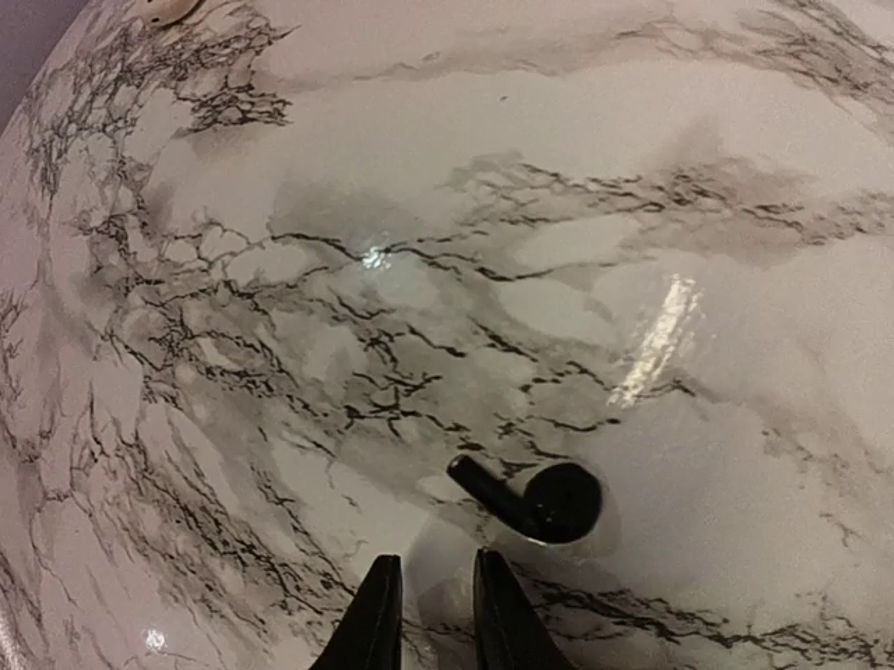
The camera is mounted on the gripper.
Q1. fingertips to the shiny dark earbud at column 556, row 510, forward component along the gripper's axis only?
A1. About 0.6 cm along the axis.

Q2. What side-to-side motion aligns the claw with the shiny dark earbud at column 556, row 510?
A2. Maybe 2.4 cm right.

